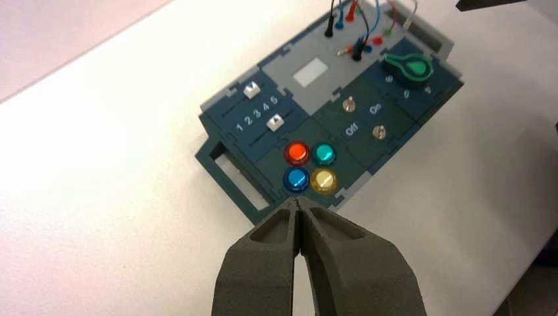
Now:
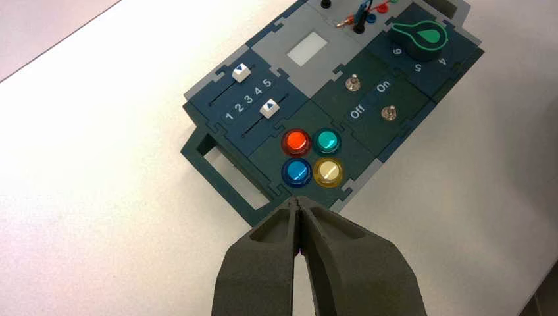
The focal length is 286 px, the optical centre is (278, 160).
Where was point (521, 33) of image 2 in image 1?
[500, 68]
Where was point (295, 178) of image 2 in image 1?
[294, 184]
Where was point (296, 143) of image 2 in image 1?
[297, 154]
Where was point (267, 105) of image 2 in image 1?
[273, 119]
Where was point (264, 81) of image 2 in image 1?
[272, 98]
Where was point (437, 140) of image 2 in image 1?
[422, 159]
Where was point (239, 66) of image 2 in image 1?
[250, 84]
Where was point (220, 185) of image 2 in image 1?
[228, 188]
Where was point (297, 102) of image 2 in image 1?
[300, 118]
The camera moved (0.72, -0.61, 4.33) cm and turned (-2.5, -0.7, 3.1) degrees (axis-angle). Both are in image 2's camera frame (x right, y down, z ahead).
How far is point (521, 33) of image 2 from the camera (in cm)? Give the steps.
Match in image 1: (500, 68)
Lens distortion: small
Without the rotation = (500, 68) rotated by (2.5, 0.7, -3.1) degrees = (504, 41)
Shift in x = 504 - 521 = -17 px
Pixels from centre = 504 - 278 = 226 px
Depth = (focal length * move right - pixels from centre * move ahead) / shift = (286 * 0.72 - 226 * 4.33) / (-17) = (205.92 - 978.58) / (-17) = -772.66 / (-17) = 45.5 cm
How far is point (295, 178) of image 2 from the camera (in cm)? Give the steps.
Match in image 1: (294, 184)
Lens distortion: small
Without the rotation = (294, 184) rotated by (2.5, 0.7, -3.1) degrees = (298, 170)
Shift in y = 170 - 178 = -8 px, too small to triangulate
Depth: about 29.5 cm
